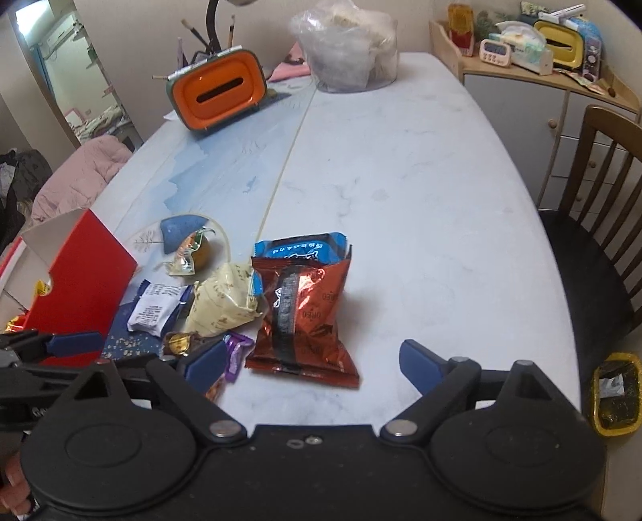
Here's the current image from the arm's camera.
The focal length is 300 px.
The distance from the camera to point (x=208, y=214) is 36.9 cm.
Of the two, the red-and-white box seen at (x=86, y=280) and point (x=276, y=41), the one nearest the camera is the red-and-white box seen at (x=86, y=280).
From the lens, the blue packet seen at (x=304, y=247) is about 24.8 cm away.
Taking depth into account, the blue packet seen at (x=304, y=247) and the red-and-white box seen at (x=86, y=280) are 24.9 cm apart.
The cream bag seen at (x=225, y=302) and point (x=276, y=41) sit about 94.7 cm from each other.
Looking at point (x=229, y=130) and the cream bag seen at (x=225, y=302), the one further back is point (x=229, y=130).
Looking through the camera, point (x=545, y=370) is about 16.9 cm away.
Of point (x=193, y=328) and point (x=494, y=92), the one sitting further away is point (x=494, y=92).
